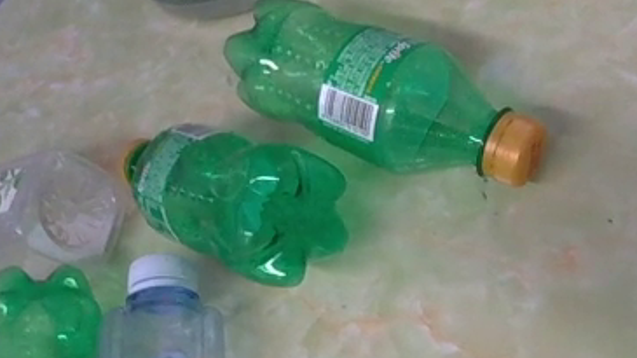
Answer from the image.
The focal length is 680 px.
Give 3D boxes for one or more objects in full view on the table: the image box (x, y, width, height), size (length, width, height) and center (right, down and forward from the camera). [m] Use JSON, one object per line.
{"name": "green plastic bottle", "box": [124, 124, 223, 162], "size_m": [0.121, 0.056, 0.067], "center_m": [-0.041, 0.013, 0.334]}

